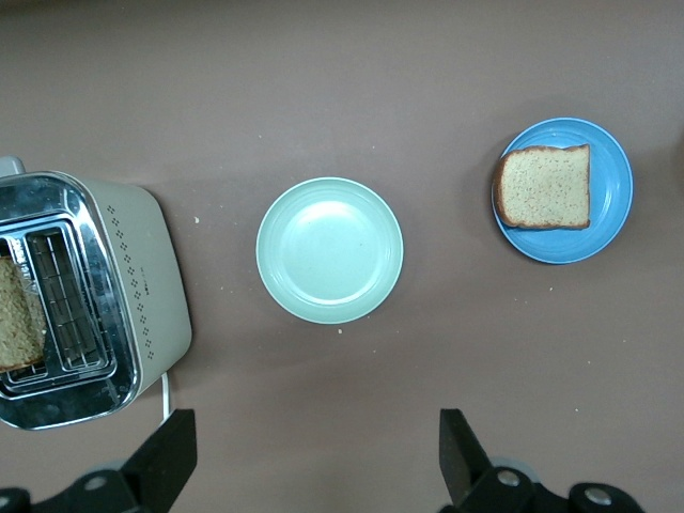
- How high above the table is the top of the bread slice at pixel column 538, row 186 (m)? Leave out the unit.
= 0.038
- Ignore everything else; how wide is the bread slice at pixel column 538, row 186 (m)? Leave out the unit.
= 0.130
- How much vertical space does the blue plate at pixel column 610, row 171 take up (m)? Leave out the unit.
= 0.023
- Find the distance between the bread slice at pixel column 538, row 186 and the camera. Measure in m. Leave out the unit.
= 0.545
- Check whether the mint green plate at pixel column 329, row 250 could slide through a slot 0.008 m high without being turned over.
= No.
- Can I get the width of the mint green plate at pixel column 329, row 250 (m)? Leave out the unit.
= 0.197
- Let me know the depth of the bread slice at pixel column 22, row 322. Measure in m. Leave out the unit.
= 0.400
